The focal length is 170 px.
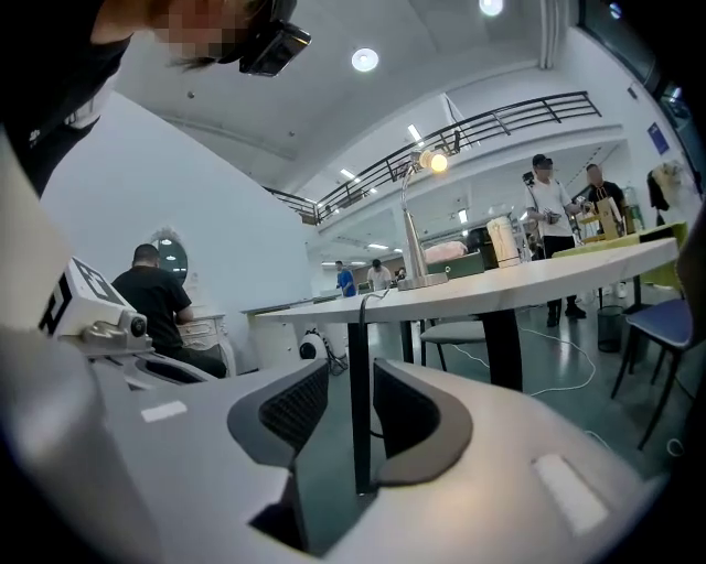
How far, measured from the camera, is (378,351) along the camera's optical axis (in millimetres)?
1931

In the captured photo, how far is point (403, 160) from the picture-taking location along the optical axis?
11.160ft

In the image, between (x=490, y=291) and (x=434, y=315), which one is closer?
(x=490, y=291)

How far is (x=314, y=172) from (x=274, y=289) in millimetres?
4755

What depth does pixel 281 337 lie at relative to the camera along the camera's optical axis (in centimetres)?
128.5

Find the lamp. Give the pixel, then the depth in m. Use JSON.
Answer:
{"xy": [410, 237], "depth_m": 0.470}

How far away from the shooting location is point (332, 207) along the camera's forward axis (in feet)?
16.211

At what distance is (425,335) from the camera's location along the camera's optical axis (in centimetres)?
89.8

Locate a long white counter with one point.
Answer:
(498, 288)

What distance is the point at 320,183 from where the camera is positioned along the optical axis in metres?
6.324

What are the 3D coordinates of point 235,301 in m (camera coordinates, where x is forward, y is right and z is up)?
(1.567, -1.199, -0.255)

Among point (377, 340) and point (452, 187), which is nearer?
point (377, 340)

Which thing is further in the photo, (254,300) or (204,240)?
(254,300)

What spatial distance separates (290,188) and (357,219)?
3.826 metres

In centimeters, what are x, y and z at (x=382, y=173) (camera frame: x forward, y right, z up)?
(386.9, 87.0, 269.0)

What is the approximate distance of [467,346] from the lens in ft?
4.592

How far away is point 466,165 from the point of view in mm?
2248

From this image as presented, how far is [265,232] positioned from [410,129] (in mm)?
5586

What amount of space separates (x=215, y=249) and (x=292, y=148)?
5.397 metres
